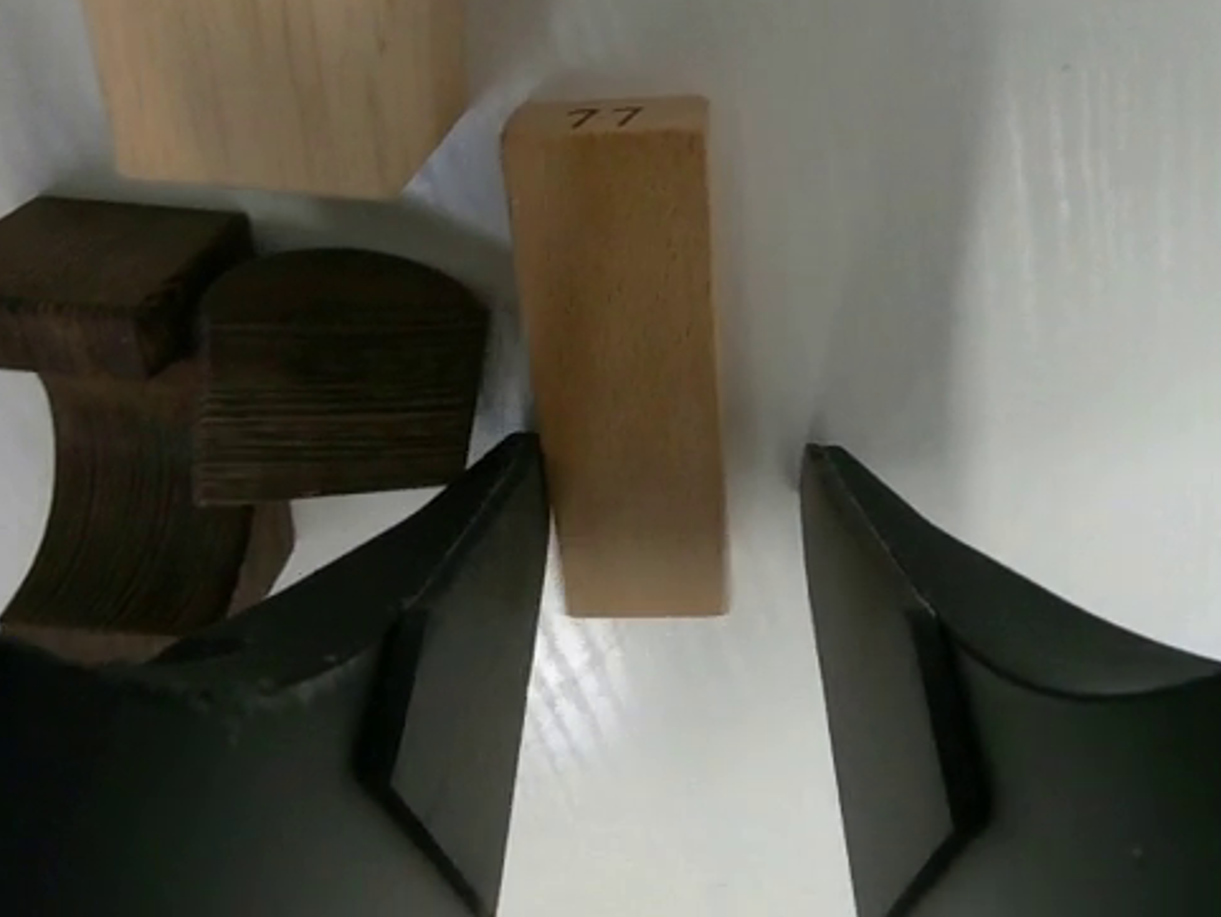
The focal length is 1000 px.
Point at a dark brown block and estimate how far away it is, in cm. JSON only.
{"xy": [343, 355], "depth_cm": 12.3}
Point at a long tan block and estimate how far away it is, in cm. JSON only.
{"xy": [606, 173], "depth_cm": 11.4}
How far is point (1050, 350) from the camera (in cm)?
13.9
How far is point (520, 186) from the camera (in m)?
0.115
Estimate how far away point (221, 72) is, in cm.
9.4
